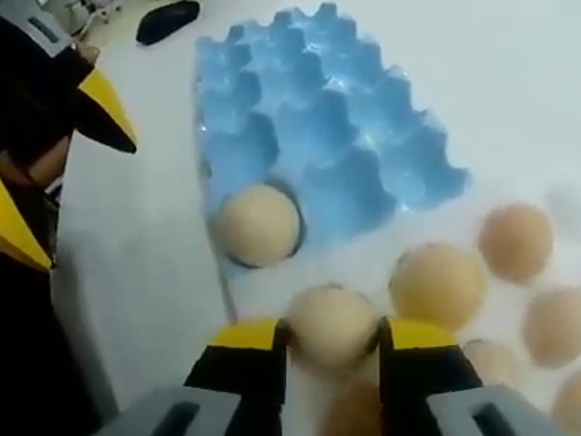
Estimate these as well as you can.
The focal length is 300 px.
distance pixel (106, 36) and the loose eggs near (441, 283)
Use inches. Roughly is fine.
137

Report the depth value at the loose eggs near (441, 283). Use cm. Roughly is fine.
11

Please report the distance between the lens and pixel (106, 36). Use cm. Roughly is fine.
226

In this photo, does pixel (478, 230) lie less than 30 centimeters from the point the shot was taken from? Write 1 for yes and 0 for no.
1

